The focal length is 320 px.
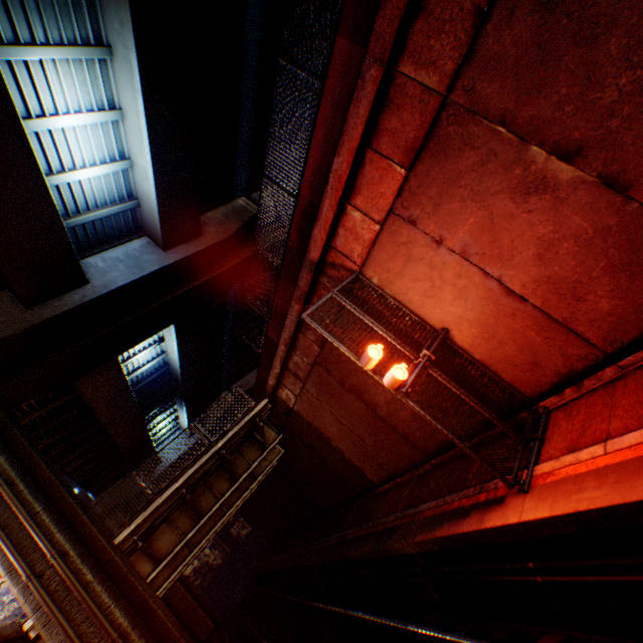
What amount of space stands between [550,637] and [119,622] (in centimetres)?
943

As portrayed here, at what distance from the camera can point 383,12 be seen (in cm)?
471

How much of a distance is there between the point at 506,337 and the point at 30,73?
46.1 ft

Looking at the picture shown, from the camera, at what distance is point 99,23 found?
9438 mm

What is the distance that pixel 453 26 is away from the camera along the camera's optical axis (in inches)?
175

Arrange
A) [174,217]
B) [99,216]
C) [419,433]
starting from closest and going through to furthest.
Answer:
[419,433]
[99,216]
[174,217]

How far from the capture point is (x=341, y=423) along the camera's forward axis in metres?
12.2

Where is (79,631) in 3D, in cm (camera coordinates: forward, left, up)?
(773, 581, -745)

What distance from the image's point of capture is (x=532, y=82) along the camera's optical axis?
14.1 ft

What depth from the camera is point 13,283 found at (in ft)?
34.8

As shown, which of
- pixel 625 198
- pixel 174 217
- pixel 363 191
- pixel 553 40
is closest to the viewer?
pixel 553 40

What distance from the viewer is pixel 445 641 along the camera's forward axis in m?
6.08

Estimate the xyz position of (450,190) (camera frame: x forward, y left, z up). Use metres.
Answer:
(5.60, -2.25, 2.28)

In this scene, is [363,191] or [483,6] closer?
[483,6]

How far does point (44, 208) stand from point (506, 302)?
1302 cm

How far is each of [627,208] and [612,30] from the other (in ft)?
6.87

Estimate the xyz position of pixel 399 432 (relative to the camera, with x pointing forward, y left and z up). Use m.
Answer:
(10.23, -2.48, -3.53)

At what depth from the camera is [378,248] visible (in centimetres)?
712

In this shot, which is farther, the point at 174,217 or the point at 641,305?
the point at 174,217

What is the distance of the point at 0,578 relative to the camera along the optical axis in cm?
1627

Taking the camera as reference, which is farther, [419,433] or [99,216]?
[99,216]

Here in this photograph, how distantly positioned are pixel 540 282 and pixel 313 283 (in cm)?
526

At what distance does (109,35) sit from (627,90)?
12824 mm
